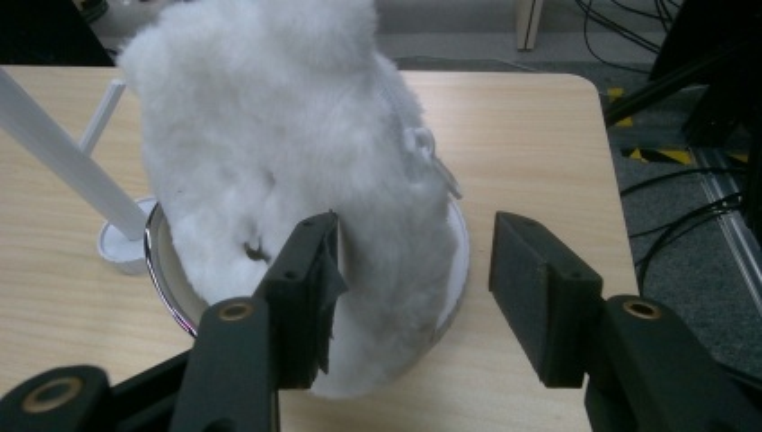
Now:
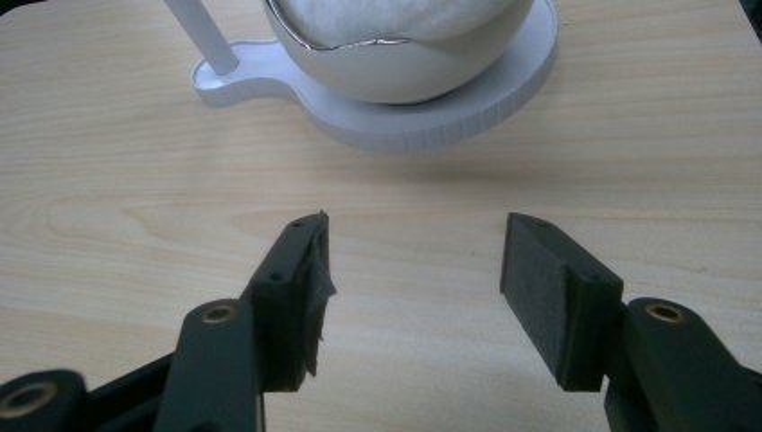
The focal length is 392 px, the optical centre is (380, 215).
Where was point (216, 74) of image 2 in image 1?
[126, 239]
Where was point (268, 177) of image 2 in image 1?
hidden
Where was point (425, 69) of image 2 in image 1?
hidden
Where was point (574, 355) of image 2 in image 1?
on the gripper
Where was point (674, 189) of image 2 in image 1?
out of view
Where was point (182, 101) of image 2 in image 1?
[87, 255]
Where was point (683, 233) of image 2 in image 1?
out of view
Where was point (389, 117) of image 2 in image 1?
hidden
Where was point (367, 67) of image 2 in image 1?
hidden
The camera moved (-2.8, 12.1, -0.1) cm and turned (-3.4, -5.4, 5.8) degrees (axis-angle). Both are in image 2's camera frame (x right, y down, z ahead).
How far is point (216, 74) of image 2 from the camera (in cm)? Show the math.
Match in image 1: (126, 239)
Lens distortion: small
Corrected for the turn = (126, 239) rotated by (3.4, 5.4, -5.8) degrees = (179, 237)
Disparity in y = 237 - 74 = 163 px
Pixels from centre = 237 - 215 = 22 px
Depth = (focal length * move down - pixels from centre * move ahead) / disparity = (392 * 12.1 - 22 * (-0.1)) / 163 = (4743.2 - (-2.2)) / 163 = 4745.4 / 163 = 29.1 cm
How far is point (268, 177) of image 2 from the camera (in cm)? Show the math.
Match in image 1: hidden, so can't triangulate
Depth ≈ 23.5 cm
